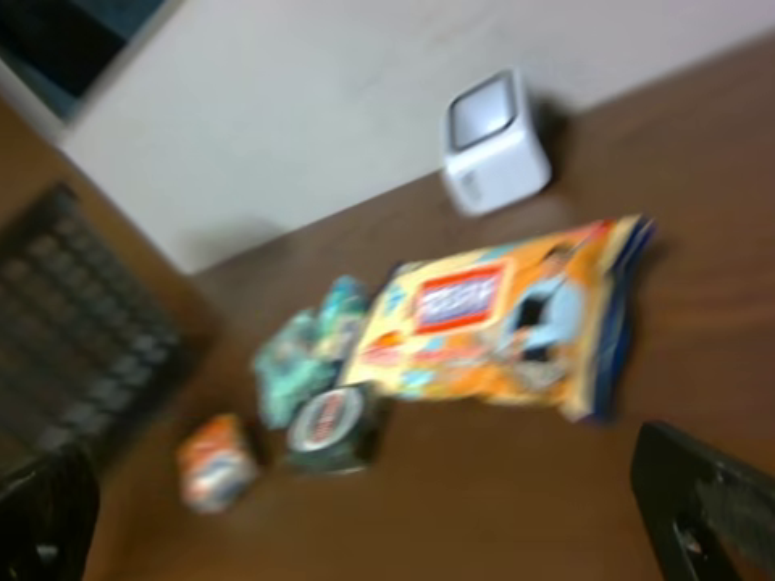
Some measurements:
How broad is the white barcode scanner, in metres? Format: JSON
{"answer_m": 0.085}
Does the white barcode scanner or the printed snack pouch at x=496, y=325 sit farther from the camera? Format: JSON
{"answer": "white barcode scanner"}
